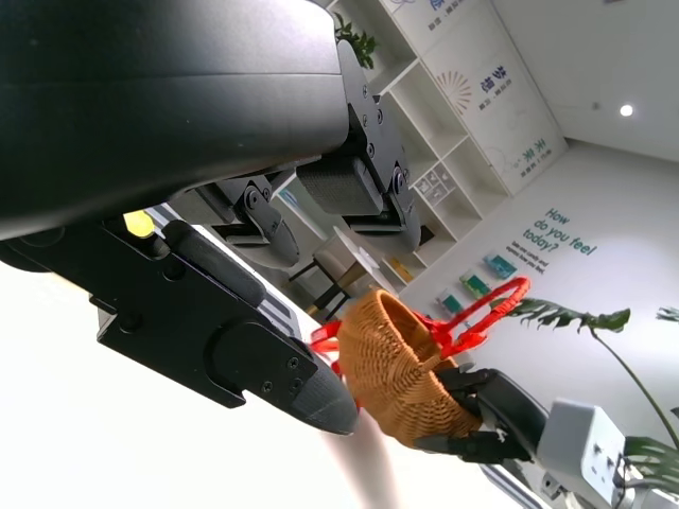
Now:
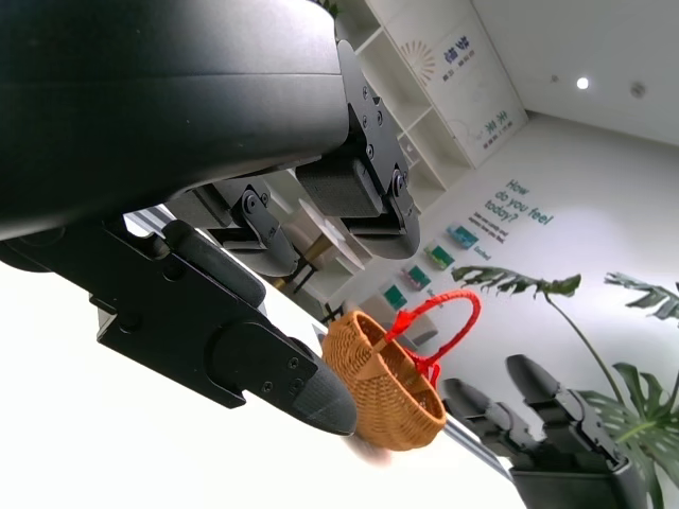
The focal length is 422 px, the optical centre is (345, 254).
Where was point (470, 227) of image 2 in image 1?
[508, 256]
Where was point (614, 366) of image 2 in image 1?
[672, 411]
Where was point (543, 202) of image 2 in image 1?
[586, 231]
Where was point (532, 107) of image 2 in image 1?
[571, 135]
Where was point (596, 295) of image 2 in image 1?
[649, 331]
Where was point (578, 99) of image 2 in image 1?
[621, 126]
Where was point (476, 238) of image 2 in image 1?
[514, 267]
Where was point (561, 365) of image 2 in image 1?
[609, 405]
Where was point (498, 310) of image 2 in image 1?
[538, 343]
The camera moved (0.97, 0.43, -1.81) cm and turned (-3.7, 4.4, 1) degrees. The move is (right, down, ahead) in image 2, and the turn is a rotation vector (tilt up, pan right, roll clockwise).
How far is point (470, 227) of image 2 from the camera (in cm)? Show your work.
Same point in image 1: (508, 256)
Lens distortion: small
Corrected for the turn = (508, 256) rotated by (3.7, -4.4, -1) degrees = (472, 227)
Disparity in x = 472 − 470 = 2 px, too small to triangulate
Depth by eye ≈ 385.5 cm
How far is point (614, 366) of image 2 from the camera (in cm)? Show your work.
Same point in image 1: (672, 411)
Lens distortion: small
Corrected for the turn = (672, 411) rotated by (3.7, -4.4, -1) degrees = (619, 368)
Disparity in x = 619 − 614 = 5 px, too small to triangulate
Depth by eye ≈ 152.4 cm
